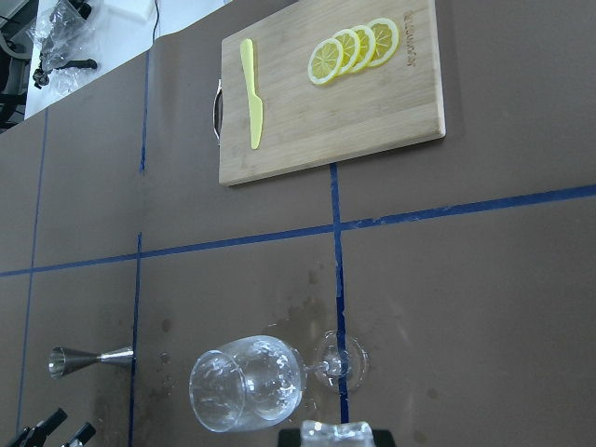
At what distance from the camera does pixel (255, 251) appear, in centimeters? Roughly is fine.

60 cm.

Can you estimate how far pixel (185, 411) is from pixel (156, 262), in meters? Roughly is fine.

Best guess: 0.24 m.

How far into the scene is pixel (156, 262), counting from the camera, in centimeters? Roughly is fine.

Roughly 72 cm.

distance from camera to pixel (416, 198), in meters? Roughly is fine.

About 0.48 m.

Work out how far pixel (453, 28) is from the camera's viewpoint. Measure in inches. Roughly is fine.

Close to 19 in.

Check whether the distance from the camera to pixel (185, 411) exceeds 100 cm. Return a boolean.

False

